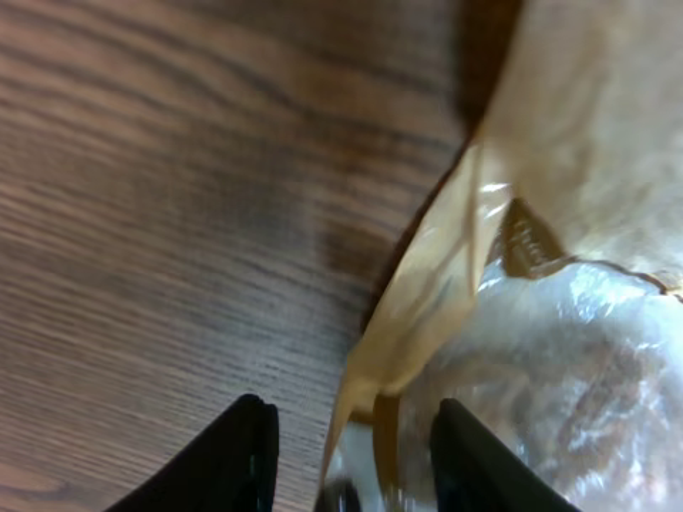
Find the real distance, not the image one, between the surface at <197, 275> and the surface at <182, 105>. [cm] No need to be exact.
4 centimetres.
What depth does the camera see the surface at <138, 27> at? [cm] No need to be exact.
11 centimetres.
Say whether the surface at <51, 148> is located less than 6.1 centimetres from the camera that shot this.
No.
